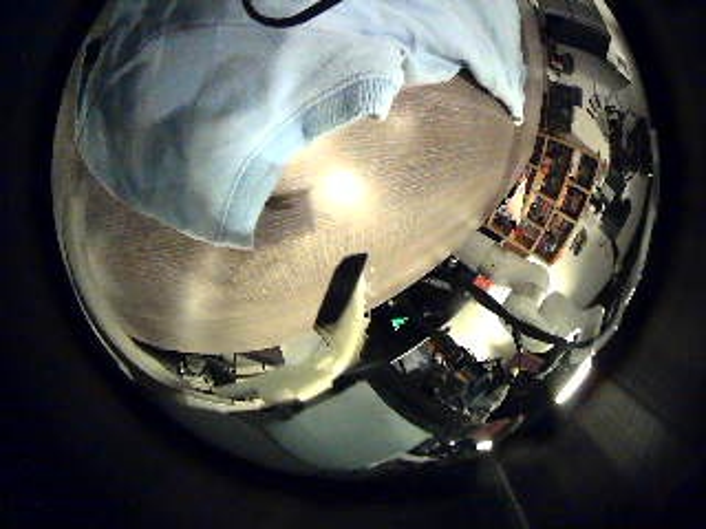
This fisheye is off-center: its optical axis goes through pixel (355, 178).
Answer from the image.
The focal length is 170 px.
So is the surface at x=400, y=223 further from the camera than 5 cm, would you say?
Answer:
Yes.
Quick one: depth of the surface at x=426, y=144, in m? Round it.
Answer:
0.11 m.
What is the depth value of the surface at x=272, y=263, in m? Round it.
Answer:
0.08 m.
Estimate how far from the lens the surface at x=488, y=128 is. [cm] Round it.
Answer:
15 cm.
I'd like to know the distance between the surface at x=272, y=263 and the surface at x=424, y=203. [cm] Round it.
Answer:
12 cm.
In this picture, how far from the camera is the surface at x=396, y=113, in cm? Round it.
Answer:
9 cm.
